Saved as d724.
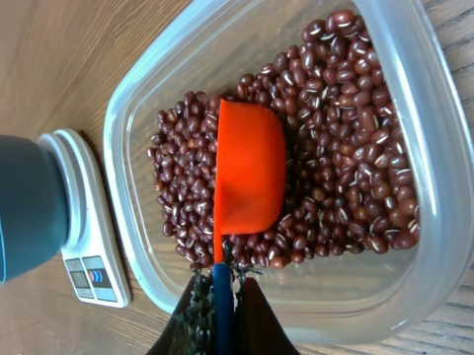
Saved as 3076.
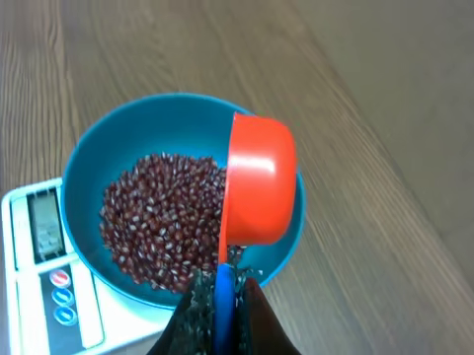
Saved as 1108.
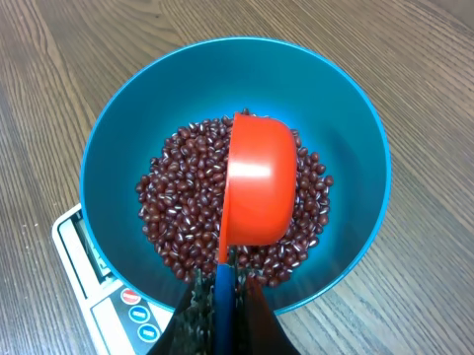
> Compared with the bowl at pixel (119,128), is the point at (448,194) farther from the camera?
yes
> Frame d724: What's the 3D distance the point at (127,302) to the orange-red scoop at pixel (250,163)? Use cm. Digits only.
29.1
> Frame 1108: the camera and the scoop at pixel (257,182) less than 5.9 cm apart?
no
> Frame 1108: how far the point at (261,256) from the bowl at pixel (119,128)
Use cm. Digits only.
12.0
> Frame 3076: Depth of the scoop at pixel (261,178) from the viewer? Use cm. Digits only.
12.7
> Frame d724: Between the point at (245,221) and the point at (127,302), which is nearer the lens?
point at (245,221)
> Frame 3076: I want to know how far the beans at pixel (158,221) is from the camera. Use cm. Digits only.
25.0
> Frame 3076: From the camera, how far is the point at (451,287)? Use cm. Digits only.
34.9
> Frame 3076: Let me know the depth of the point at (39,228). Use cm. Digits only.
26.7
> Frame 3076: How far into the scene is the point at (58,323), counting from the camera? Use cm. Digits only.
23.6
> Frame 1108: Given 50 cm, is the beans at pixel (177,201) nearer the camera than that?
yes
